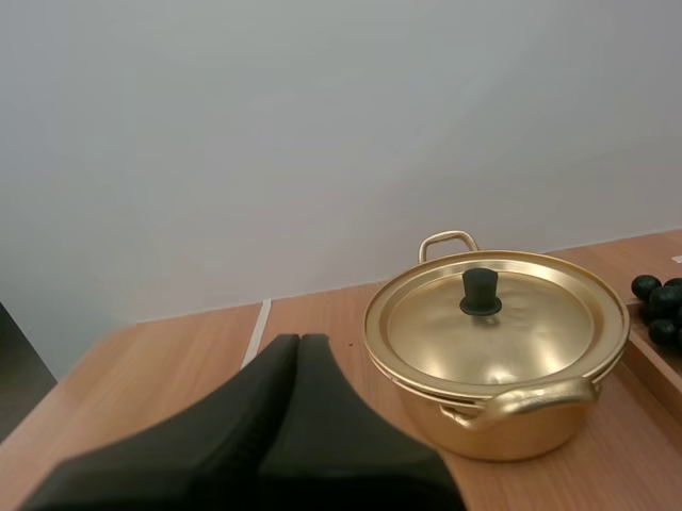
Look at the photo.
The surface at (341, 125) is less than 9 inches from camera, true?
No.
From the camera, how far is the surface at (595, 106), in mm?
425
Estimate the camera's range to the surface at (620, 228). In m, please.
0.48
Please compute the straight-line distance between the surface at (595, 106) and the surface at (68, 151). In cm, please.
55
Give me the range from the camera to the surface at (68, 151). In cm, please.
44
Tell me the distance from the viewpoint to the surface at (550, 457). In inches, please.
10
